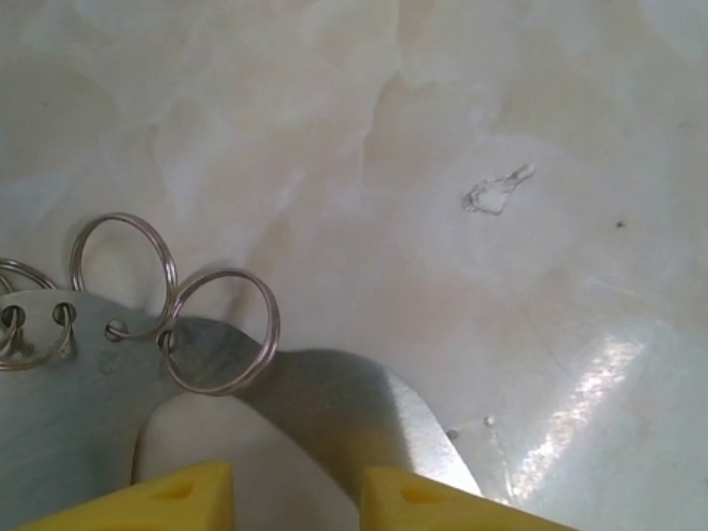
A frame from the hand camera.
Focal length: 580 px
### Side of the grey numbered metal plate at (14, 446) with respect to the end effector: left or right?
Looks like left.

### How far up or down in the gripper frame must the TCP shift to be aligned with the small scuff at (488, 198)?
Moving 3.6 cm up aligns it.

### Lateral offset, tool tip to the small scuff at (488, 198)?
Best guess: 3.8 cm to the right.

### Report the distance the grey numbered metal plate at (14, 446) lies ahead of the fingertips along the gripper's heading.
1.2 cm.

